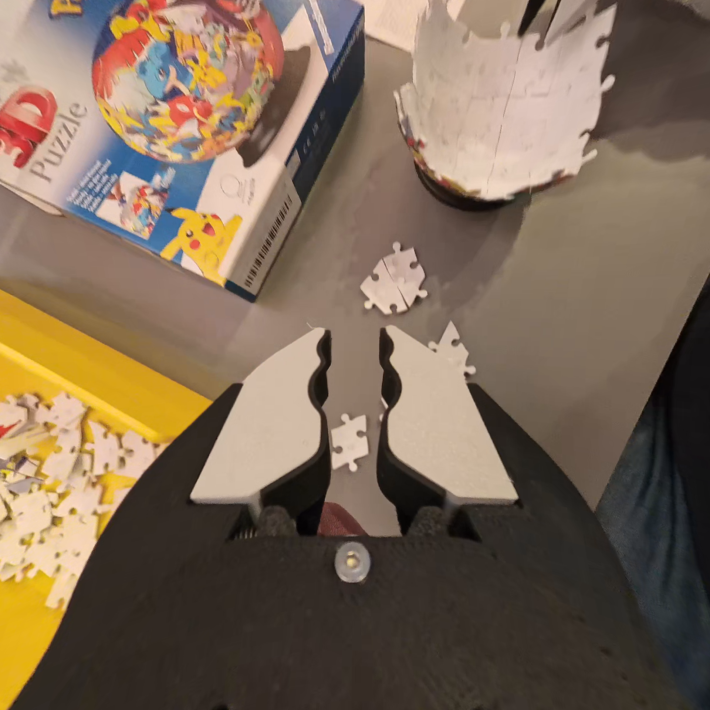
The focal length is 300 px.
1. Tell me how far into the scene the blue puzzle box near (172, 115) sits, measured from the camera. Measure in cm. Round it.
18 cm
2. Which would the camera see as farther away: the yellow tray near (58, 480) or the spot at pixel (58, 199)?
The yellow tray near (58, 480)
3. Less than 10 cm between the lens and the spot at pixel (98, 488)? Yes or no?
No
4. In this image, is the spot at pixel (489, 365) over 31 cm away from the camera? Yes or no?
No
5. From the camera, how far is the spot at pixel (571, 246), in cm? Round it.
21 cm
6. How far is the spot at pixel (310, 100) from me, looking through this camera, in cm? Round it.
18 cm
